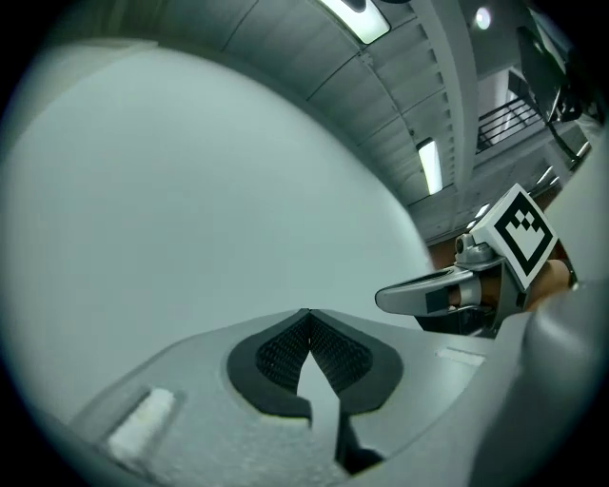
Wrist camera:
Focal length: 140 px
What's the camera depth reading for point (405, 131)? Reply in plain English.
Measured from the camera, point (405, 131) is 107.9 centimeters away.
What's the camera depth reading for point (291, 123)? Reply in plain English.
Measured from the camera, point (291, 123) is 52.9 centimeters away.
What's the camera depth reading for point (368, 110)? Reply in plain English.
Measured from the camera, point (368, 110) is 90.4 centimeters away.
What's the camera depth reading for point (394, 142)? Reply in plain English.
Measured from the camera, point (394, 142) is 120.9 centimeters away.
